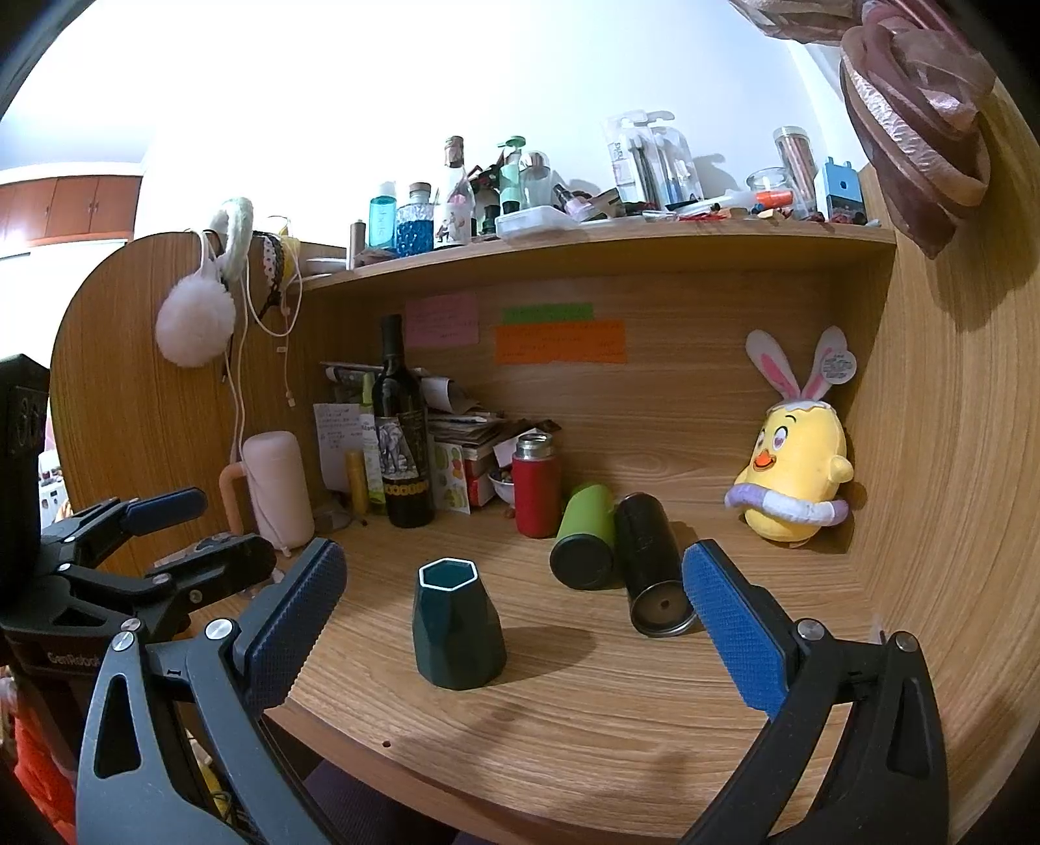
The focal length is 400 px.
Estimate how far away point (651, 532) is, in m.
0.38
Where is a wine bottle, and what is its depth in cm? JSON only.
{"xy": [398, 406], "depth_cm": 51.6}
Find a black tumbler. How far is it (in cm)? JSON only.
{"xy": [644, 544], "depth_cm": 35.7}
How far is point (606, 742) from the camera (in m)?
0.20
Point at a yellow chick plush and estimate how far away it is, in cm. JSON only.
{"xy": [785, 491], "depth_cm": 37.0}
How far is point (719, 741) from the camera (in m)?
0.18
